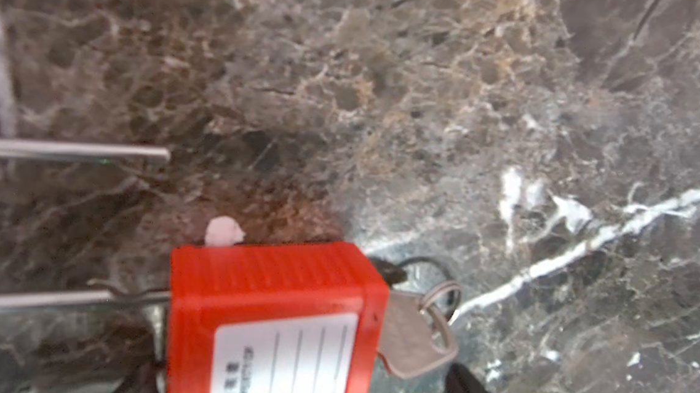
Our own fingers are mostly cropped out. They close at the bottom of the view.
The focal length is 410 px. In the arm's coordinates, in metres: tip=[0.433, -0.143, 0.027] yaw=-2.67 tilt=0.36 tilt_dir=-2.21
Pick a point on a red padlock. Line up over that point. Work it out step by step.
Red padlock: pixel (272, 353)
Spot straight below the gripper: (293, 391)
Gap right in the picture ≈ -0.006 m
Gap up in the picture ≈ 0.015 m
Picture right, in the arm's axes = (cos(yaw), sin(yaw)) = (cos(-2.67), sin(-2.67)) = (-0.891, -0.454)
Picture up, in the arm's axes = (-sin(yaw), cos(yaw)) = (0.454, -0.891)
Move = gap right * picture right + gap up * picture up = -0.006 * (-0.891, -0.454) + 0.015 * (0.454, -0.891) = (0.012, -0.011) m
Target = tip + move = (0.433, -0.143) + (0.012, -0.011) = (0.445, -0.154) m
Distance to move = sqrt(0.012^2 + (-0.011)^2) = 0.016 m
Lined up before the move (within 0.02 m)? 0.016 < 0.02, so yes
